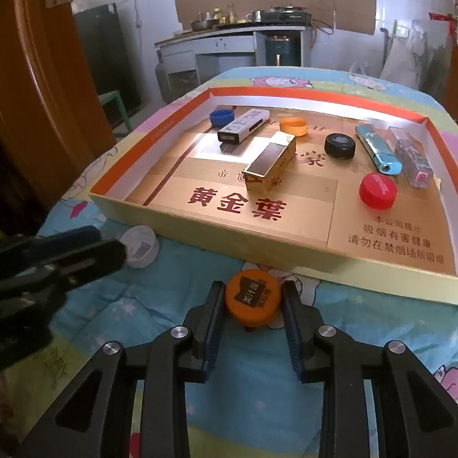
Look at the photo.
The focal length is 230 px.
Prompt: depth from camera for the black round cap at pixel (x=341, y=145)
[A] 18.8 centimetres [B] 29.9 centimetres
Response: A

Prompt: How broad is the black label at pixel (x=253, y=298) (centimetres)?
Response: 1.1 centimetres

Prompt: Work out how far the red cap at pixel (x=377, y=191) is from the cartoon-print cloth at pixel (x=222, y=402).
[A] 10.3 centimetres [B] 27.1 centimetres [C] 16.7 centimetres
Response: C

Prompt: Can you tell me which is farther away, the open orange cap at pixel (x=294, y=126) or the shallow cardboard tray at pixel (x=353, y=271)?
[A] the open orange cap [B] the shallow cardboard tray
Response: A

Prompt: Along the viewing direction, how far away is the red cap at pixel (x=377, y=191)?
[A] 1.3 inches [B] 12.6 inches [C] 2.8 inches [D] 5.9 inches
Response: D

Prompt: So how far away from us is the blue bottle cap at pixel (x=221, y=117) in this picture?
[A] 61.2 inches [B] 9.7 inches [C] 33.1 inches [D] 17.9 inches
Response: B

